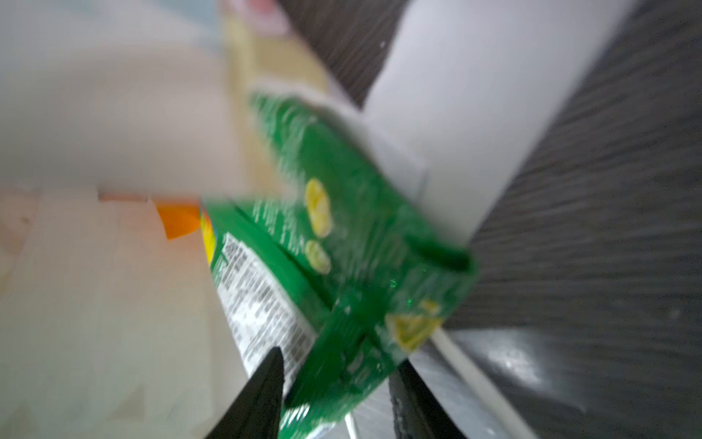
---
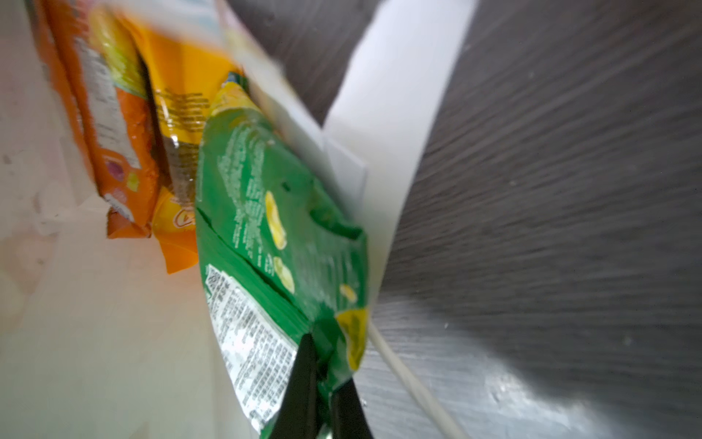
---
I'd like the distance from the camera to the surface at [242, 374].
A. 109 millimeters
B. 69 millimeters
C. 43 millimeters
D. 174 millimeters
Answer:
A
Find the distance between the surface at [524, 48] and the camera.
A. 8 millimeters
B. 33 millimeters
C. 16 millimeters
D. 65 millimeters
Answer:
D
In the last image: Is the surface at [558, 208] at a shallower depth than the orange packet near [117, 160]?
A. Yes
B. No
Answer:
A
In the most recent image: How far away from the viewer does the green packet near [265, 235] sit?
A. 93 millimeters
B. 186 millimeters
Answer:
A
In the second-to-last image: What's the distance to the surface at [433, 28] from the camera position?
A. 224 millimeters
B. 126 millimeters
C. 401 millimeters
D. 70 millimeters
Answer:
D
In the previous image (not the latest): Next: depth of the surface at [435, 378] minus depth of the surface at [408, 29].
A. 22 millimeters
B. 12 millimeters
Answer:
A
